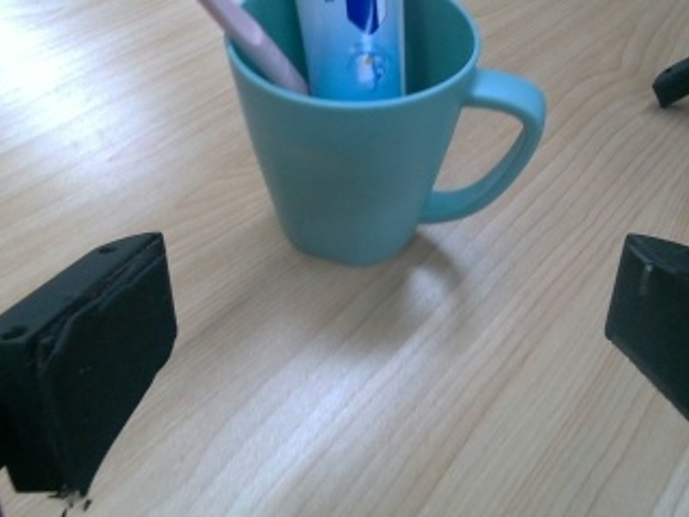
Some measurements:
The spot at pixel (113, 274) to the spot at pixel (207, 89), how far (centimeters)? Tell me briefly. Around 25.3 centimetres.
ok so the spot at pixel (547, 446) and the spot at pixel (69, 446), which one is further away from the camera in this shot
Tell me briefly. the spot at pixel (547, 446)
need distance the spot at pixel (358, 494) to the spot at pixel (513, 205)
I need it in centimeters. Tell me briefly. approx 16.3 centimetres
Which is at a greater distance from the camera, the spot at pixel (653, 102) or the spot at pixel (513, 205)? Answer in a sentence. It's the spot at pixel (653, 102).
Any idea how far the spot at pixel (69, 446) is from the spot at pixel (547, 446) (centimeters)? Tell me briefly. ~17.2 centimetres
